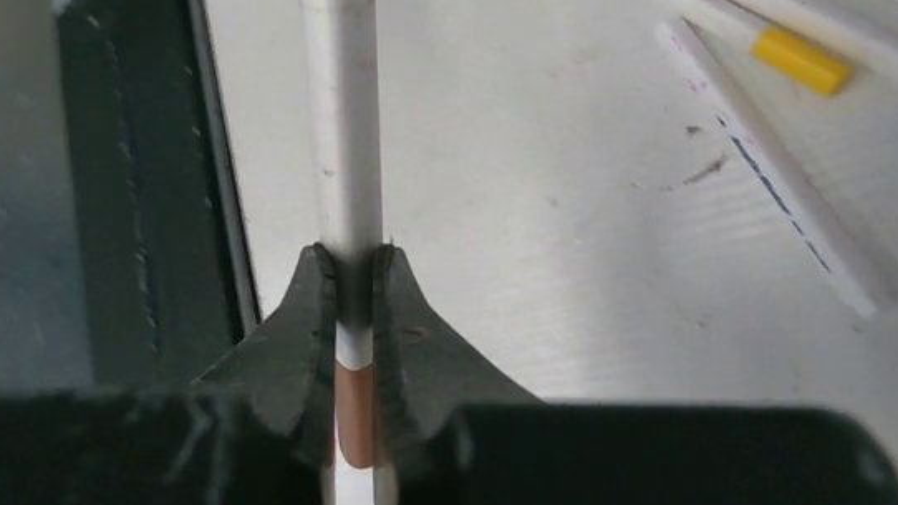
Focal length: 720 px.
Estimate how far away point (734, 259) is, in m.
0.259
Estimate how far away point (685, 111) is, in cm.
27.3
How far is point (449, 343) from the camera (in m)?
0.092
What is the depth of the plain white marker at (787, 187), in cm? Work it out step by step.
Actual span ~ 12.2 cm
Endpoints: (663, 21), (878, 309)
Apparent span = sqrt((878 - 663)**2 + (309 - 21)**2) = 359 px
Depth = focal length * actual span / apparent span = 720 * 12.2 / 359 = 24.5 cm
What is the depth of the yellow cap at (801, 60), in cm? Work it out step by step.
Actual span ~ 3.1 cm
Endpoints: (759, 36), (842, 84)
Apparent span = sqrt((842 - 759)**2 + (84 - 36)**2) = 96 px
Depth = focal length * actual span / apparent span = 720 * 3.1 / 96 = 23.2 cm
